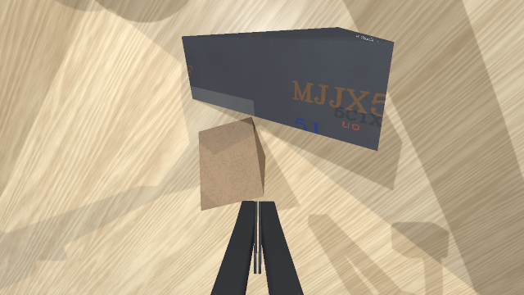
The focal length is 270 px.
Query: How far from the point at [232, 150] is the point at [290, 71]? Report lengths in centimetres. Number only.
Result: 8.6
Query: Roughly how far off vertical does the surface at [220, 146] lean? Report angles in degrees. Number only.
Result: 35
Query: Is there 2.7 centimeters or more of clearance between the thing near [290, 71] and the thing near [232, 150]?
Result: No
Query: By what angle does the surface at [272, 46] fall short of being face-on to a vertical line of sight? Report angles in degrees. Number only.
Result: 41
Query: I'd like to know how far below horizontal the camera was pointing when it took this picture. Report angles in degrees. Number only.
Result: 63
